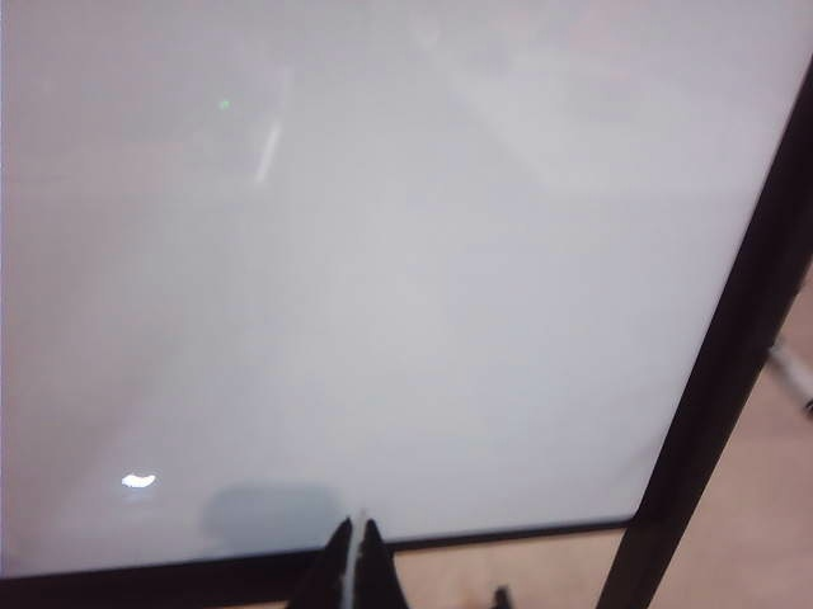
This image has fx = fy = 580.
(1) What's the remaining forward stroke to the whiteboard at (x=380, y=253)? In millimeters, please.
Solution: Around 206 mm.
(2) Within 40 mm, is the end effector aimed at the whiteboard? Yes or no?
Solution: No.
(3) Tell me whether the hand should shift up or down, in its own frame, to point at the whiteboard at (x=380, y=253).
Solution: Down.
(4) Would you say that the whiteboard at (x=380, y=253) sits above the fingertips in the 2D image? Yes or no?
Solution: Yes.
